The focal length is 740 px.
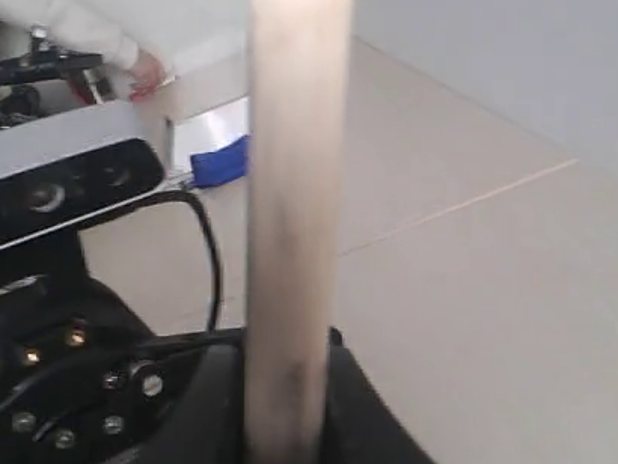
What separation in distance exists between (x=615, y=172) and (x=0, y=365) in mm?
643

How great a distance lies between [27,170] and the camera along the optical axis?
0.639ft

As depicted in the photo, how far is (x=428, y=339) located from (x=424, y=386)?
0.056 meters

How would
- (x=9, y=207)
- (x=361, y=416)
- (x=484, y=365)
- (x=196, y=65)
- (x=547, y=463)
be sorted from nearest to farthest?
(x=361, y=416) → (x=9, y=207) → (x=547, y=463) → (x=484, y=365) → (x=196, y=65)

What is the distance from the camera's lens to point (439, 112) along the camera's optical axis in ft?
3.409

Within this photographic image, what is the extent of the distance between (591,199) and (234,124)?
2.605 feet

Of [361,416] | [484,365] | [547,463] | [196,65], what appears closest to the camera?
[361,416]

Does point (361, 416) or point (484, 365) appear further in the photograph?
point (484, 365)

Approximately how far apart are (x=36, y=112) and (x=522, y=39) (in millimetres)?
1135

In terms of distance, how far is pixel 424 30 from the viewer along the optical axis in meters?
1.115

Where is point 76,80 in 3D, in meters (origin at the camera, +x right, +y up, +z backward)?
(-0.607, 0.395, -1.900)

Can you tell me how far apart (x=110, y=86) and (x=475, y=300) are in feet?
5.095

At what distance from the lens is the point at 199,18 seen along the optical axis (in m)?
1.909

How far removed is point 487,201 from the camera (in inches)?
30.21

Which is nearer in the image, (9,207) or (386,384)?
(9,207)

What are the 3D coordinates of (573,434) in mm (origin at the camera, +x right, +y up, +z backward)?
(161, -123, -472)

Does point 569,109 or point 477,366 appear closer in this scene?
point 477,366

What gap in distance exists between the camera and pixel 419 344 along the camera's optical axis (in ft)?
1.972

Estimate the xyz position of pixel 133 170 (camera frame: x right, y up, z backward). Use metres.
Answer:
(-0.051, 0.018, -0.214)

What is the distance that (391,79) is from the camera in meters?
1.256

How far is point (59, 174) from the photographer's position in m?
0.201

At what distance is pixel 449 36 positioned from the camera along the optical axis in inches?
40.19

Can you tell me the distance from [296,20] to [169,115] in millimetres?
1592
